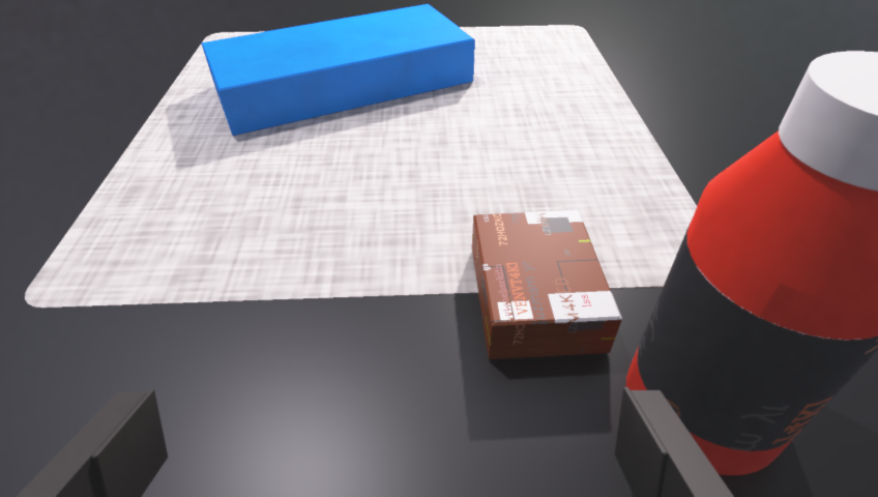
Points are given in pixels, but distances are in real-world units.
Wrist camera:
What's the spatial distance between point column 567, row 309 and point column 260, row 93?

0.199 m.

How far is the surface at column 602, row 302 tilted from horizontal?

0°.

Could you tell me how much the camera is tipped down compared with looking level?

43°.

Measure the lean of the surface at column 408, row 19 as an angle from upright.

90°.

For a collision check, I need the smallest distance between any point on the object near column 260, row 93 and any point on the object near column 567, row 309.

0.134 m.

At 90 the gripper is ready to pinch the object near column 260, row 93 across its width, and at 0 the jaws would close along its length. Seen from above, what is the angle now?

25°.

